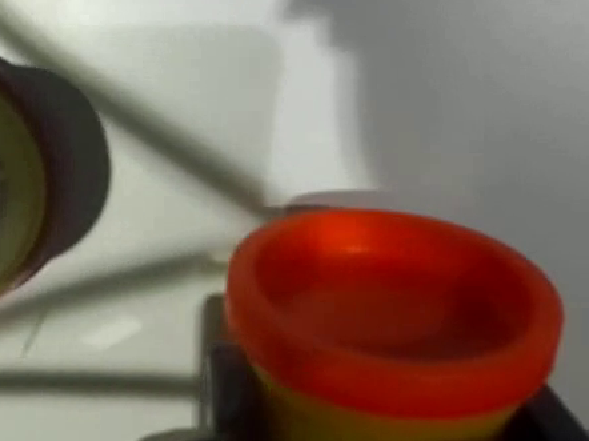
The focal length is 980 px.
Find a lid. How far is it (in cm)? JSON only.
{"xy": [395, 315], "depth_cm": 16.9}
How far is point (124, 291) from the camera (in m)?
0.195
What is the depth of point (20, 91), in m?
0.174
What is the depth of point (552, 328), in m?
0.151
